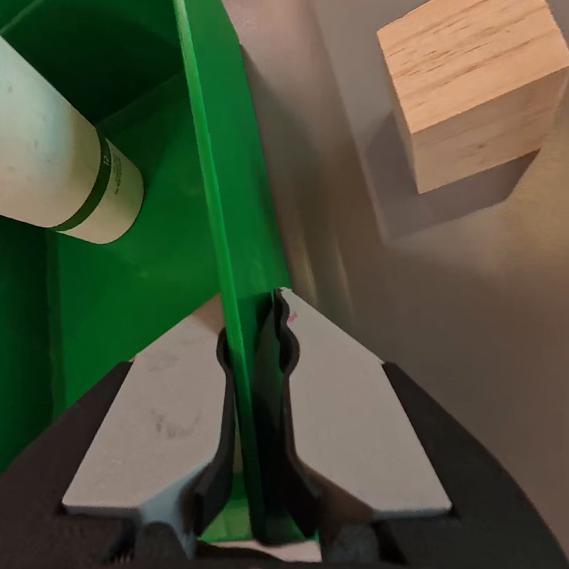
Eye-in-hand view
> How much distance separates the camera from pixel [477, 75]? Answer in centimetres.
approximately 15.0 cm
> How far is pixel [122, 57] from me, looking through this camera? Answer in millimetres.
approximately 257 mm
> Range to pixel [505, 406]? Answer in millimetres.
approximately 161 mm
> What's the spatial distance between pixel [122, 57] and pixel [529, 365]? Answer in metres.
approximately 0.286 m
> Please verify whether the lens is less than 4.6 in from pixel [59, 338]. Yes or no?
no
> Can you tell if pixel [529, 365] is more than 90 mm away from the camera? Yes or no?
yes
